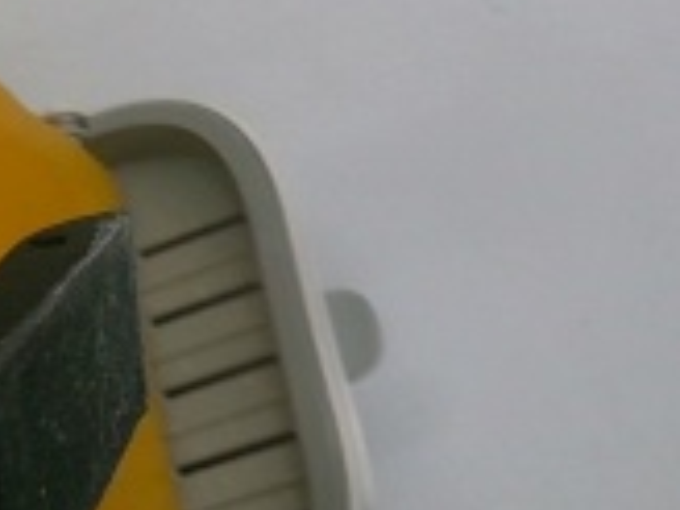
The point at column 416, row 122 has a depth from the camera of 10.6 inches.
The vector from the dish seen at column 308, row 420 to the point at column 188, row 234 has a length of 2.0 inches.
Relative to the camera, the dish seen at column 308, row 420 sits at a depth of 7.2 inches.
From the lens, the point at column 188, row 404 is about 7.4 inches away.
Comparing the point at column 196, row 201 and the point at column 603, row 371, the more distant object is the point at column 603, row 371.
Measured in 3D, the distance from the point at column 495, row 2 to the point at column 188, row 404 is 7.0 inches.
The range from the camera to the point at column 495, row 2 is 11.6 inches.
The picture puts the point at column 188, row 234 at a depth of 8.0 inches.
